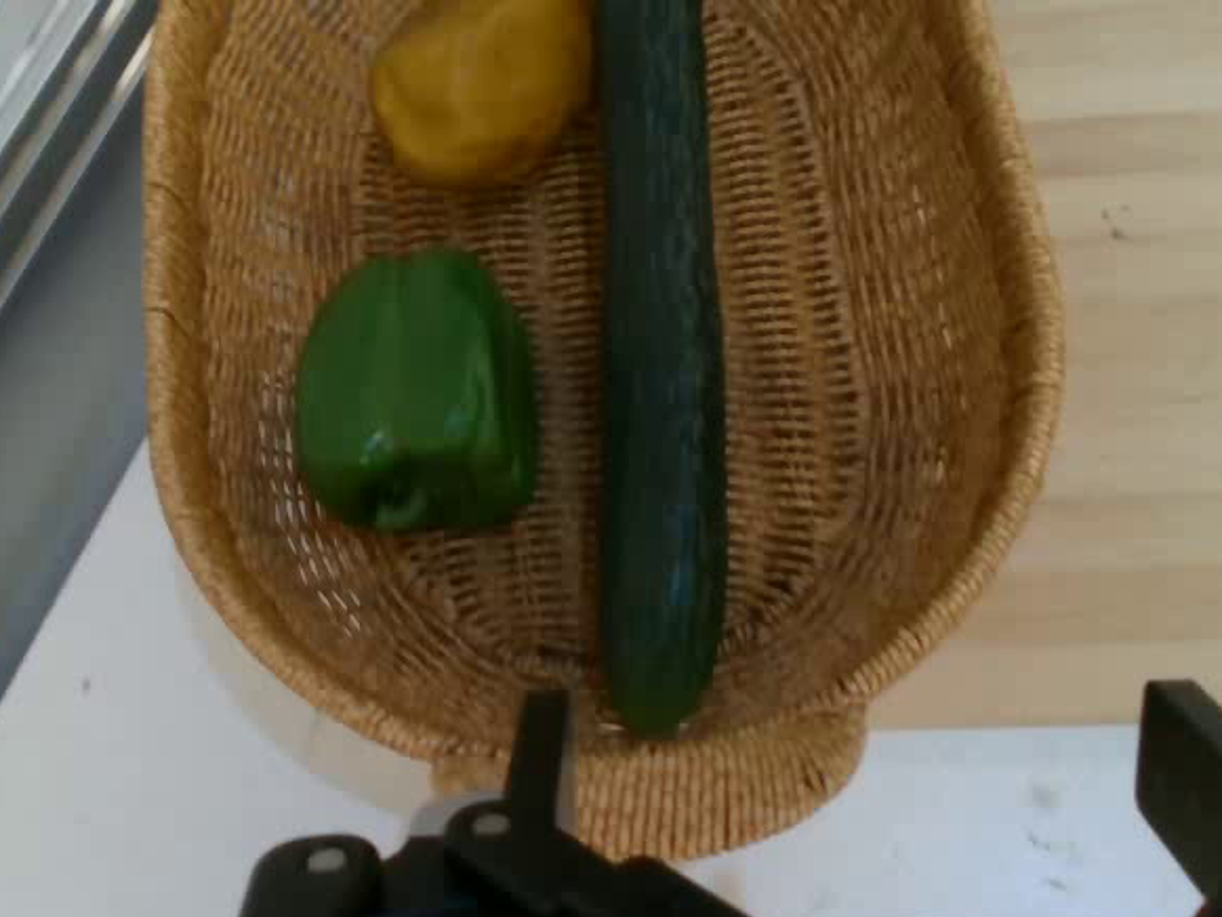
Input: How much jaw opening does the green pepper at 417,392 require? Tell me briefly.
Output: Around 0.077 meters across.
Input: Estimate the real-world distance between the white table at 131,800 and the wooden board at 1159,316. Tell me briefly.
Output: ~0.378 meters
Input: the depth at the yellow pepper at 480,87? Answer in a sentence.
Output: I'd estimate 0.412 meters.
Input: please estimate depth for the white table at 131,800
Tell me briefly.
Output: 0.422 meters.
